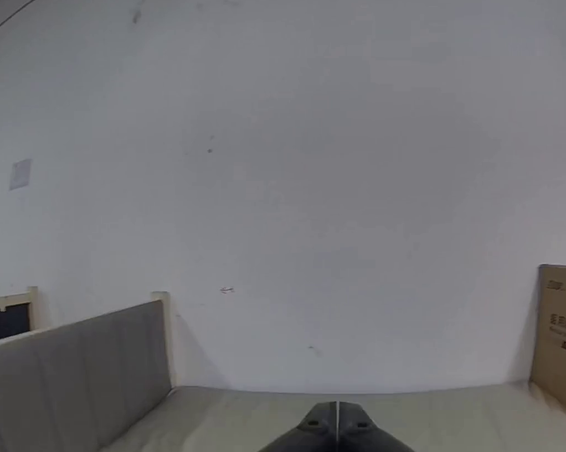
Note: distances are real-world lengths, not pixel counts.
Pixel (x=478, y=224) and pixel (x=313, y=197) sit about 25 inches from each other.
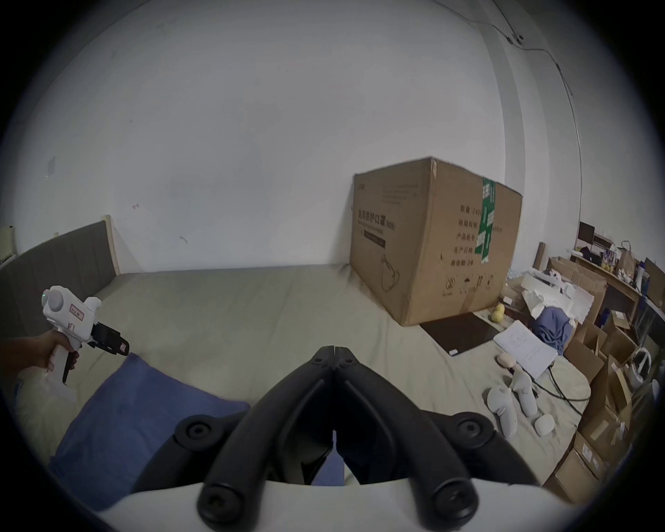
Pixel (x=335, y=130) and pixel (x=348, y=96) sit about 9 inches from each other.
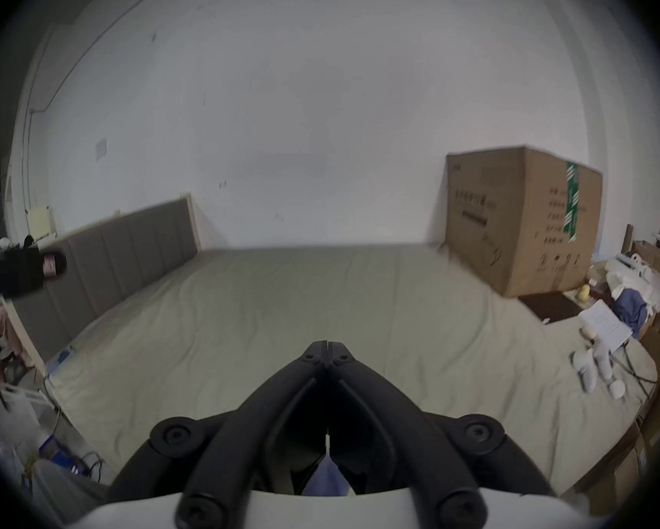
Pixel (x=296, y=342) and pixel (x=272, y=134) sit about 40 inches from each other.
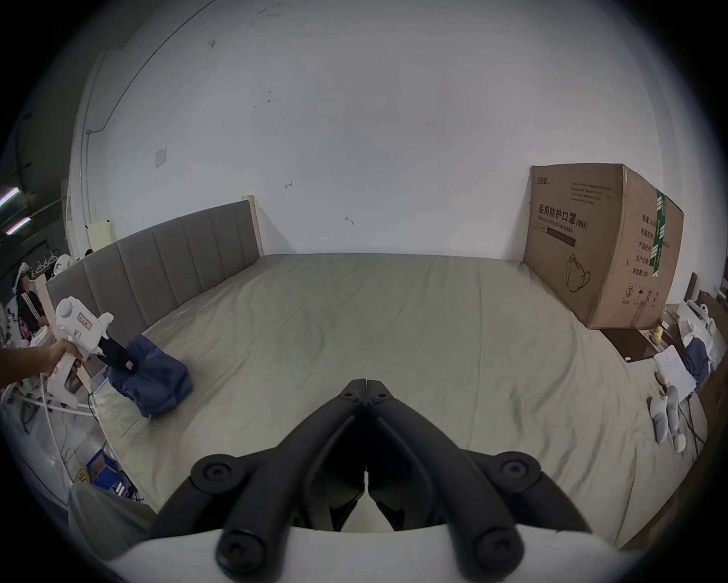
Pixel (x=274, y=220) and pixel (x=409, y=159) sit about 32 inches from each other.
